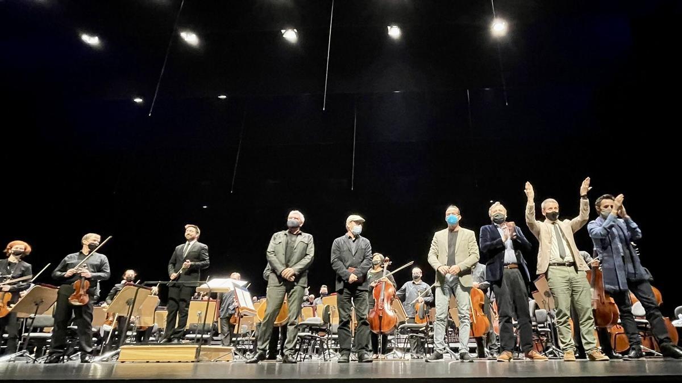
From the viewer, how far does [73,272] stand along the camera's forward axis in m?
4.64

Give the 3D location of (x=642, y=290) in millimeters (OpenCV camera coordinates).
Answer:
(2836, 930, 4168)

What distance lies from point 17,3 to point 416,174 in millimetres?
7578

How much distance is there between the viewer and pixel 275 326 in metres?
4.70

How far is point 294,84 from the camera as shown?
779 centimetres

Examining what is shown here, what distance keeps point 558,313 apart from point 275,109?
6102 millimetres

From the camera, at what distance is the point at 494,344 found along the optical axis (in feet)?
18.8

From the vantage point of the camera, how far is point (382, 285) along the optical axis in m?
4.54

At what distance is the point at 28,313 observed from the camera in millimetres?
5262

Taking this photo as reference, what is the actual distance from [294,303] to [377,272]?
7.60 ft

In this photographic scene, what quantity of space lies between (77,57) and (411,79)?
5481mm

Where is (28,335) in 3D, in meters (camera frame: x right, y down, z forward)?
(-3.68, 1.70, 5.21)

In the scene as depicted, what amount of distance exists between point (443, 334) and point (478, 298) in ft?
2.15

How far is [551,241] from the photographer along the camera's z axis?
411cm

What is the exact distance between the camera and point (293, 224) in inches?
179

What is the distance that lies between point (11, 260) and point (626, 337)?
7051 millimetres

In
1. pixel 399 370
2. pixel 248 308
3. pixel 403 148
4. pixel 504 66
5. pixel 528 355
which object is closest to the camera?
pixel 399 370

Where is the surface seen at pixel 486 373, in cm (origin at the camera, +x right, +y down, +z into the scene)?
(85, 107, 260)

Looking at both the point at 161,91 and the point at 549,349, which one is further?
the point at 161,91

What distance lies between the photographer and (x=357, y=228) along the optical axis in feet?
15.0

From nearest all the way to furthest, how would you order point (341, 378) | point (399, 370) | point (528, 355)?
point (341, 378)
point (399, 370)
point (528, 355)

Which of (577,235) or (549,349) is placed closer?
(549,349)

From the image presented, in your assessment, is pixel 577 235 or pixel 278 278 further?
pixel 577 235
